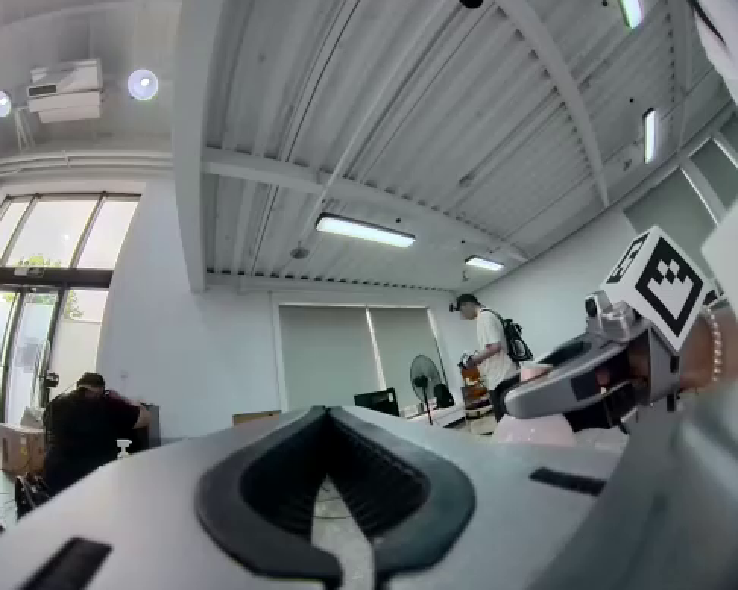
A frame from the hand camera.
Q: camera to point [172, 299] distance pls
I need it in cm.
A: Approx. 245.4 cm
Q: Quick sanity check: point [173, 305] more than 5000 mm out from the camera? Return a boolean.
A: False
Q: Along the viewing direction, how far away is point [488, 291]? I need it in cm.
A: Approx. 567.1 cm
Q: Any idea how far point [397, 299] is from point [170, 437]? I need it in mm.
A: Approx. 4536 mm
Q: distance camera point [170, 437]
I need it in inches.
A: Approx. 70.3 in
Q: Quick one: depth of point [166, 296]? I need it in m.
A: Approx. 2.412 m
